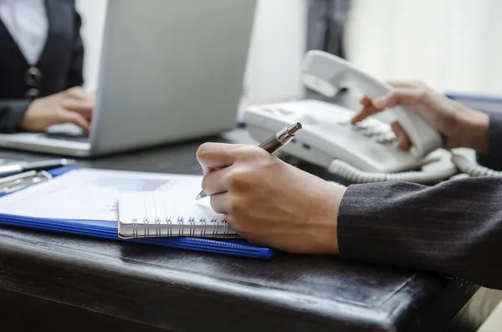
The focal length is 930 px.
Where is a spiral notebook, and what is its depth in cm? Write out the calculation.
Pixel: (171, 214)
Endpoints: (118, 211), (224, 218)
Apparent span = √((224 − 118)² + (218 − 211)²) = 106 px
Real span ≈ 8.2 cm
Depth = focal length × real span ÷ apparent span = 930 × 8.2 ÷ 106 = 71.9 cm
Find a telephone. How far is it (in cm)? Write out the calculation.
Pixel: (349, 139)
Endpoints: (248, 107), (456, 171)
Apparent span = √((456 − 248)² + (171 − 107)²) = 218 px
Real span ≈ 23.3 cm
Depth = focal length × real span ÷ apparent span = 930 × 23.3 ÷ 218 = 99.4 cm
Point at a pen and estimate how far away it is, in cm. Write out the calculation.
Pixel: (274, 143)
Endpoints: (195, 198), (300, 124)
Apparent span = √((300 − 195)² + (198 − 124)²) = 128 px
Real span ≈ 10.1 cm
Depth = focal length × real span ÷ apparent span = 930 × 10.1 ÷ 128 = 73.4 cm
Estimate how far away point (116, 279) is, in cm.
66.4
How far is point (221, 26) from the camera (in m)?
1.138
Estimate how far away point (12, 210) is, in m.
0.762
